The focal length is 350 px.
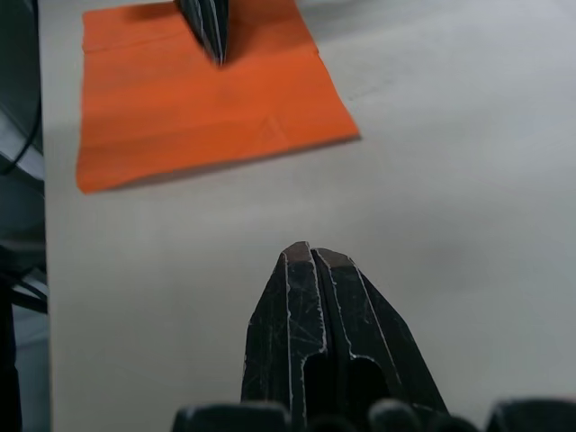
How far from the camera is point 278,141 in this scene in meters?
0.174

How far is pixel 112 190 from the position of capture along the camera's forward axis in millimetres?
163

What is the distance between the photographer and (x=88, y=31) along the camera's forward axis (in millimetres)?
220

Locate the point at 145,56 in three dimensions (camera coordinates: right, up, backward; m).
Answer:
(-0.084, 0.093, -0.206)

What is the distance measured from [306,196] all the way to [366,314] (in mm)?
97

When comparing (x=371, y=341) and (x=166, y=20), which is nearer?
(x=371, y=341)

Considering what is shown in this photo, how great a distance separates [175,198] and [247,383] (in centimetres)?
11.5

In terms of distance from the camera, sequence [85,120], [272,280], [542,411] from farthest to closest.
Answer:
[85,120] > [272,280] > [542,411]

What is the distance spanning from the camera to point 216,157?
0.555 ft

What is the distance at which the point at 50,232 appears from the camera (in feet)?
0.508

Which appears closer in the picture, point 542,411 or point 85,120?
point 542,411

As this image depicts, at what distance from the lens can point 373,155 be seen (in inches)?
6.72

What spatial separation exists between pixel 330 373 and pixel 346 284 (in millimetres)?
18

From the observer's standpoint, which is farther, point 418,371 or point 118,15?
point 118,15

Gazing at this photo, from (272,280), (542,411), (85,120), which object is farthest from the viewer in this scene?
(85,120)

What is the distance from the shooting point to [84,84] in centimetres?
19.8

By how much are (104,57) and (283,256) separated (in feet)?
0.642

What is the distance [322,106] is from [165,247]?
10.7 cm

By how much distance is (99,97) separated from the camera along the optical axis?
0.193 meters

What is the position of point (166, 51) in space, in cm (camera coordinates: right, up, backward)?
(-7.2, 9.6, -20.7)

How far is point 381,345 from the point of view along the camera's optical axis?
0.061 metres

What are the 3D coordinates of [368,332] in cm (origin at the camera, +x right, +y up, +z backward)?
(1.4, -2.1, -6.3)

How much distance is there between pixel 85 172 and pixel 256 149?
8.3cm
